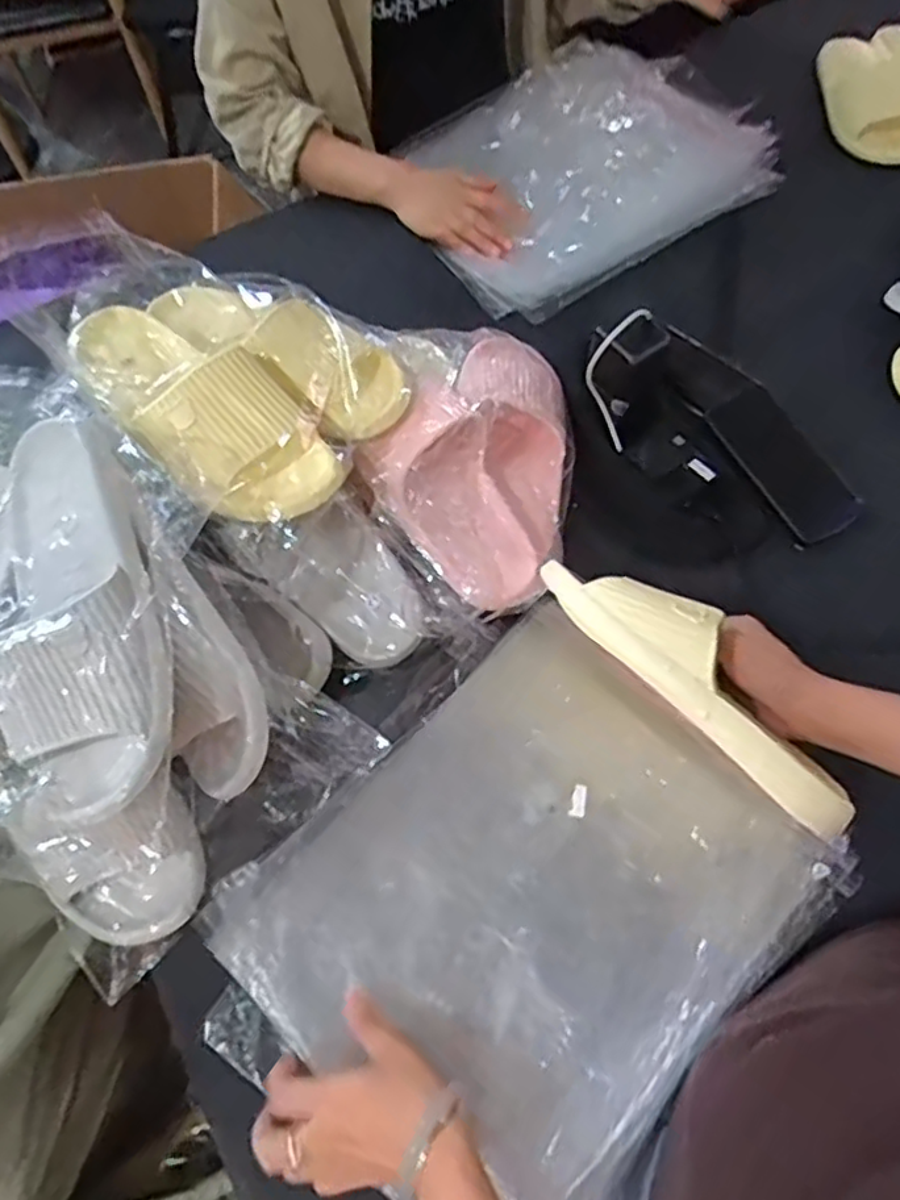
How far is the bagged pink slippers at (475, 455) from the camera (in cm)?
66.9
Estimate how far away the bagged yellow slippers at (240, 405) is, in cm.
62.1
